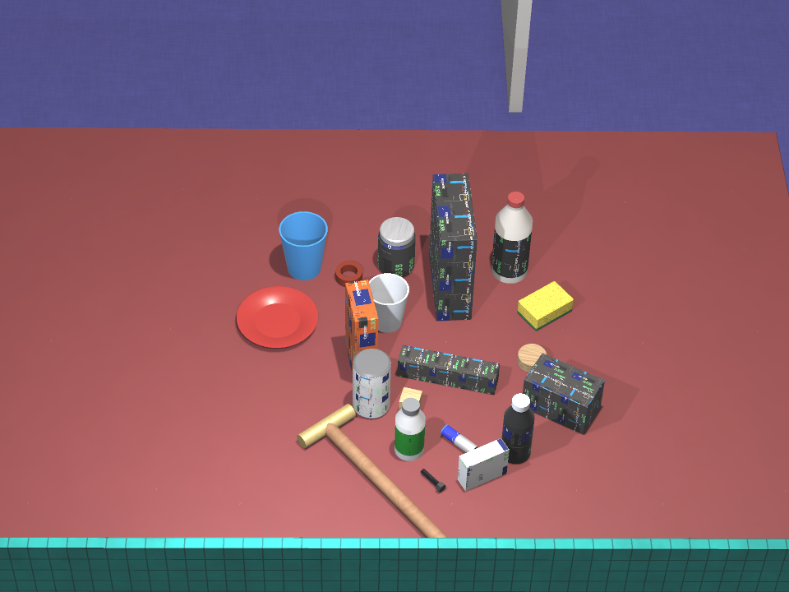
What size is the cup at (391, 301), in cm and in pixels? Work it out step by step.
Actual span ~ 10.4 cm
Endpoints: (386, 273), (397, 329)
Span in the image = sqrt((397 - 386)**2 + (329 - 273)**2) = 57 px
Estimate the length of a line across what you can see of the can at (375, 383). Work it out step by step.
Actual span ~ 6.4 cm
Endpoints: (352, 383), (389, 383)
Span in the image = 389 - 352 = 37 px
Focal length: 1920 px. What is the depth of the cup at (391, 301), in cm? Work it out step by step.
Distance from the camera = focal length * actual span / span in the image = 1920 * 10.4 / 57 = 350.3 cm
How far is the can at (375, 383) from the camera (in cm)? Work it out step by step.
Distance from the camera = focal length * actual span / span in the image = 1920 * 6.4 / 37 = 332.1 cm
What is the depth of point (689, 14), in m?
5.296
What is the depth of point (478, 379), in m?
3.401
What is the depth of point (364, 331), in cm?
333.1
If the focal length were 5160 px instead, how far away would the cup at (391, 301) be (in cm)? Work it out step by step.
Distance from the camera = focal length * actual span / span in the image = 5160 * 10.4 / 57 = 941.5 cm
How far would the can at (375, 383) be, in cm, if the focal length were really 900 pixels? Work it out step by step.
Distance from the camera = focal length * actual span / span in the image = 900 * 6.4 / 37 = 155.7 cm
